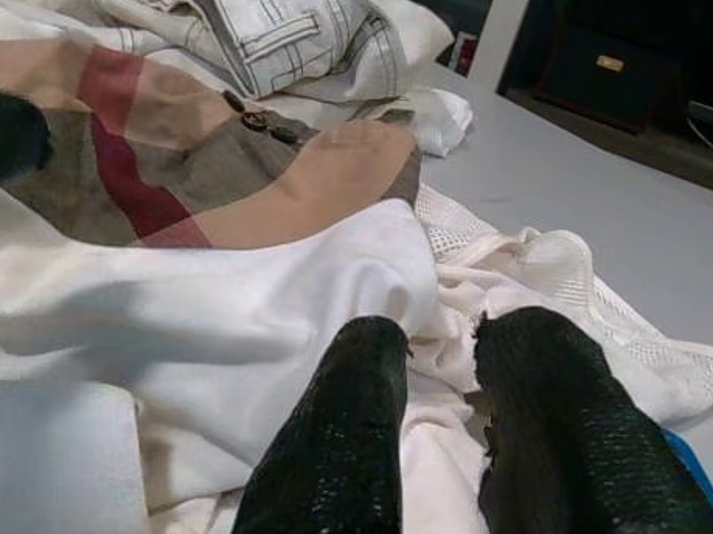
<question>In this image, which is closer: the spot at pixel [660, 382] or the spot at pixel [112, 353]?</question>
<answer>the spot at pixel [112, 353]</answer>
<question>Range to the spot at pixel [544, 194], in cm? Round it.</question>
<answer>51 cm</answer>
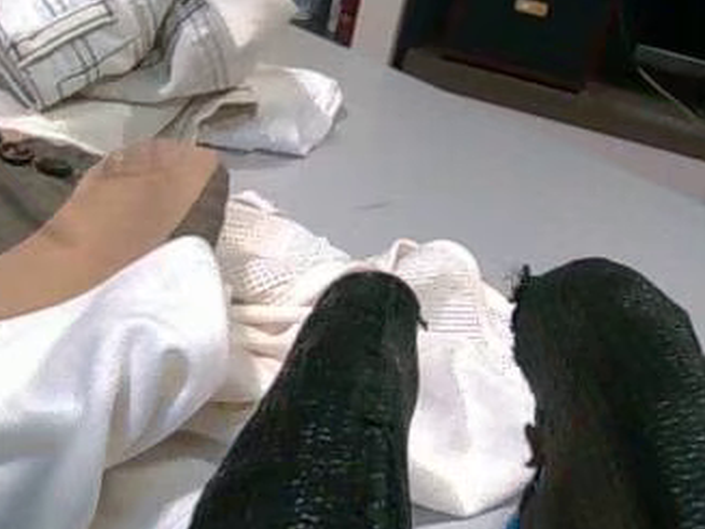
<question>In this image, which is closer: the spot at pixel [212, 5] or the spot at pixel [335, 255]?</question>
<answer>the spot at pixel [335, 255]</answer>
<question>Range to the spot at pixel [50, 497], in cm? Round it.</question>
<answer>20 cm</answer>
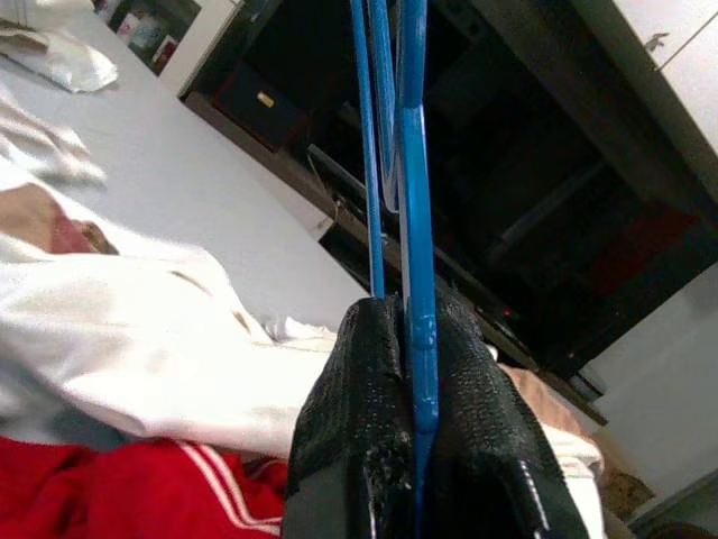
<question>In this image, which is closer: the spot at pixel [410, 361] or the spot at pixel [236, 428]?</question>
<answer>the spot at pixel [410, 361]</answer>
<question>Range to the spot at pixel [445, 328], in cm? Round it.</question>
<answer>8 cm</answer>
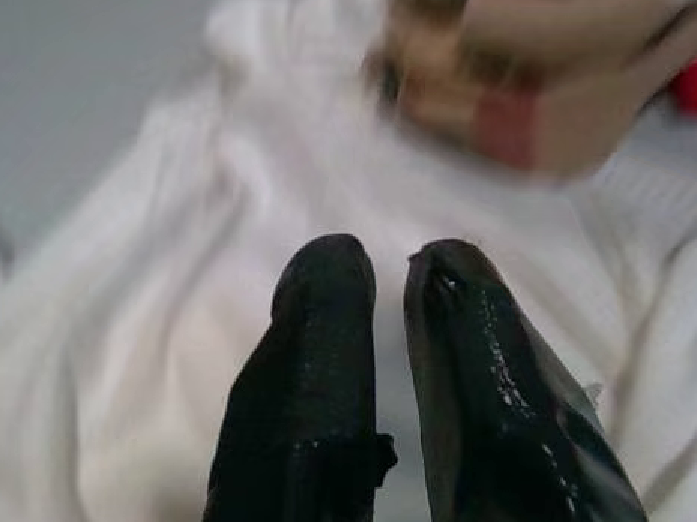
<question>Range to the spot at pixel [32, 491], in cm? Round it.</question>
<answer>16 cm</answer>
